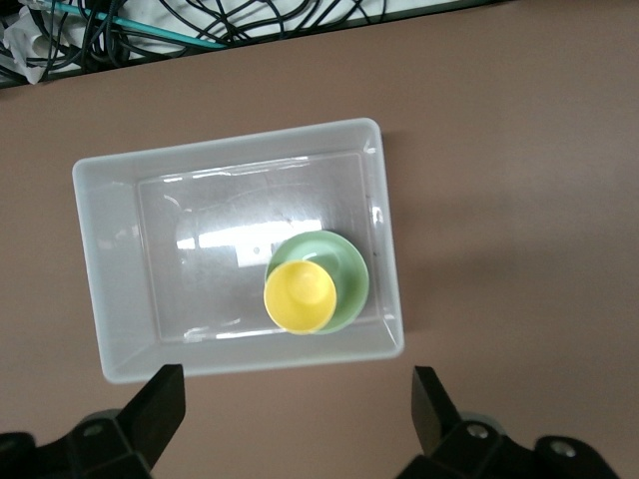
Query: How wide does the hand have to open to take the cup @ (299, 295)? In cm, please. Tell me briefly.
Result: 8 centimetres wide.
Query: Could you tell me the width of the box @ (110, 279)? In cm, please. Tell me briefly.
Result: Roughly 32 centimetres.
Query: Not the pixel distance, the real one: how far is the cup @ (299, 295) from the bowl @ (347, 269)? In cm, please. Tell me briefly.
Result: Just about 7 centimetres.
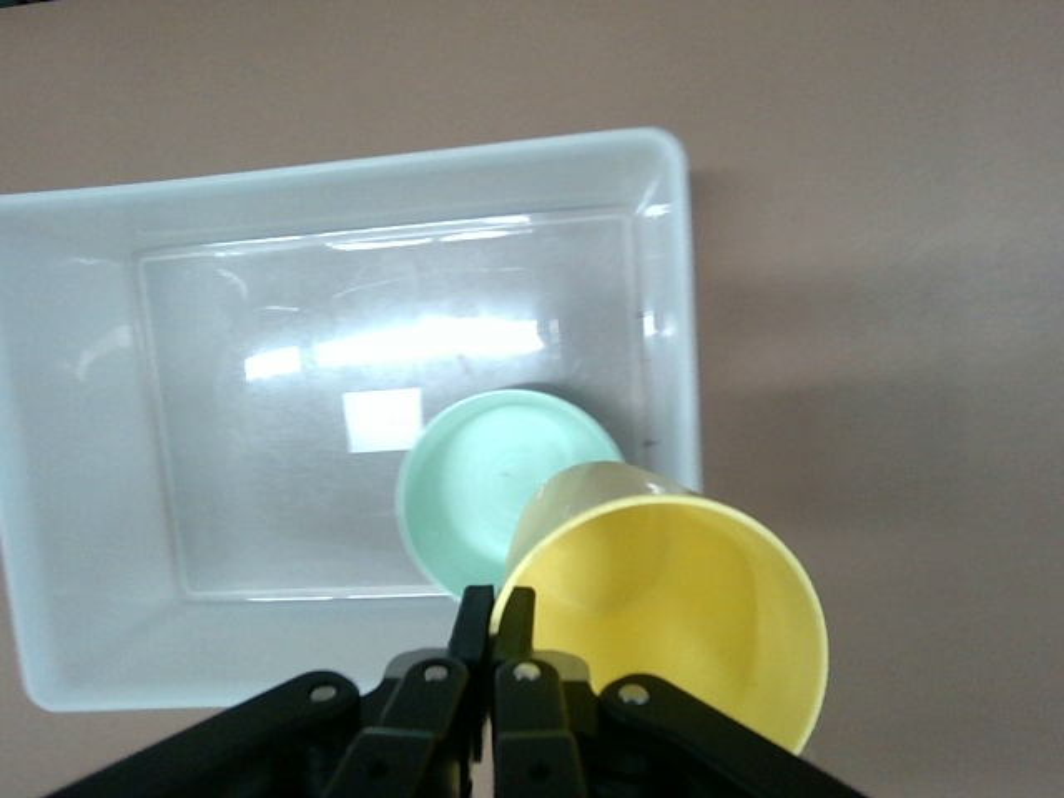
Query: Not the pixel distance, the real one: how far is the box @ (82, 414) from the white square label @ (383, 418)? In cm, please. Tell me briefly.
Result: Just about 16 centimetres.
